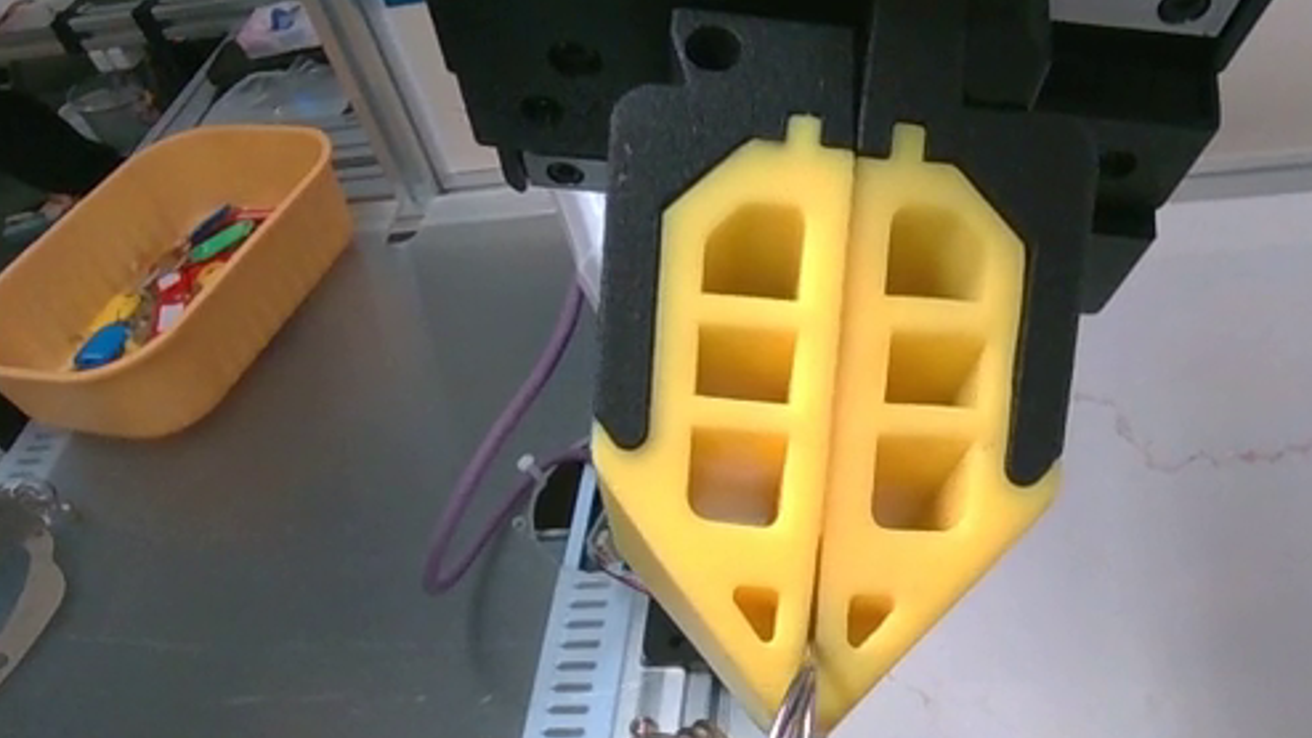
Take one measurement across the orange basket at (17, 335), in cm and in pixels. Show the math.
Physical size ≈ 24.7 cm
Edges: (27, 412), (327, 142)
Size in the image = √((327 - 27)² + (412 - 142)²) = 404 px
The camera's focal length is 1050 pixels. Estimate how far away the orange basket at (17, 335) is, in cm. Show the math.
Distance from the camera = focal length × physical size / size in the image = 1050 × 24.7 / 404 = 64.2 cm
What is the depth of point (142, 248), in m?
0.710
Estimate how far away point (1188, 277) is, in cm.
56.2
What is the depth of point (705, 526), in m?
0.110
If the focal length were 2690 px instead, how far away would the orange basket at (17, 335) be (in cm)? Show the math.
Distance from the camera = focal length × physical size / size in the image = 2690 × 24.7 / 404 = 164.5 cm
